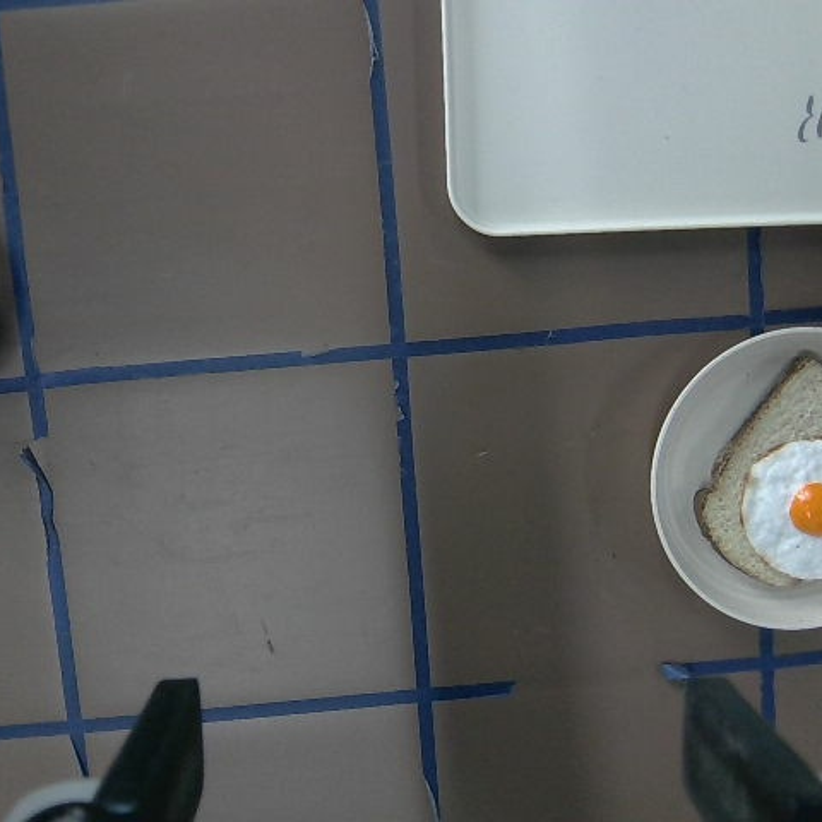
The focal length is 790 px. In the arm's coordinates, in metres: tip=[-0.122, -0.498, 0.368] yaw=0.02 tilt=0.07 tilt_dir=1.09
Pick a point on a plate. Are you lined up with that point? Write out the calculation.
Plate: at (685, 531)
Spot straight below the gripper: (379, 473)
Error right in the image ≈ 0.202 m
Error up in the image ≈ -0.043 m
Image right, in the arm's axes = (cos(yaw), sin(yaw)) = (cos(0.02), sin(0.02)) = (1.000, 0.020)
Image up, in the arm's axes = (-sin(yaw), cos(yaw)) = (-0.020, 1.000)
Move = error right × image right + error up × image up = 0.202 × (1.000, 0.020) + (-0.043) × (-0.020, 1.000) = (0.203, -0.039) m
Goal = tip + move = (-0.122, -0.498) + (0.203, -0.039) = (0.081, -0.537) m
Distance to move = √(0.203² + (-0.039)²) = 0.207 m
Lined up (within 0.02 m)? 0.207 ≥ 0.02, so no
